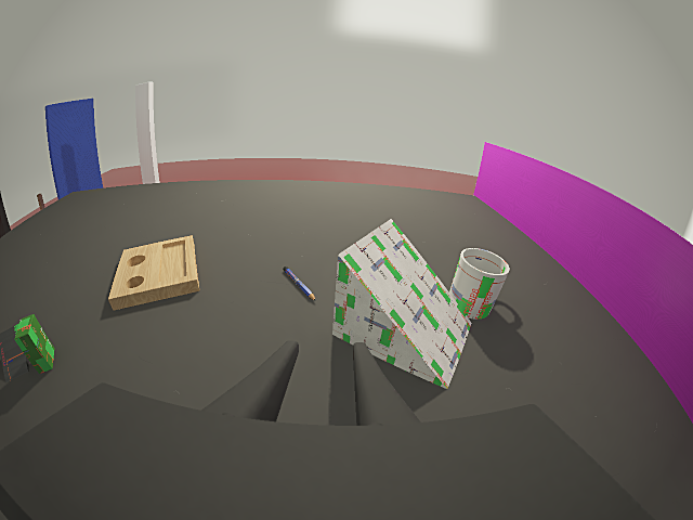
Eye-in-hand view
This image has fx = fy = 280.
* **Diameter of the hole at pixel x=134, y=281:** 3 centimetres
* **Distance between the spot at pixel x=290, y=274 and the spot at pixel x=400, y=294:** 19 centimetres
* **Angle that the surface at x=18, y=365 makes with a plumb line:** 61°
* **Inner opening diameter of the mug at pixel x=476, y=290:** 7 centimetres
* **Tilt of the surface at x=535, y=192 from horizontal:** 90°
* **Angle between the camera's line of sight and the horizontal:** 30°
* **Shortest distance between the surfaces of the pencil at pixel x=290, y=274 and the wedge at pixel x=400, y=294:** 5 centimetres
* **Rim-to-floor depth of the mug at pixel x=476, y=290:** 8 centimetres
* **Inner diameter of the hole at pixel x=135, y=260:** 4 centimetres
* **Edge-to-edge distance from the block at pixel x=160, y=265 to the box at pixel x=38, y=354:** 12 centimetres
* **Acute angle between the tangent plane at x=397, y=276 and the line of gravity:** 53°
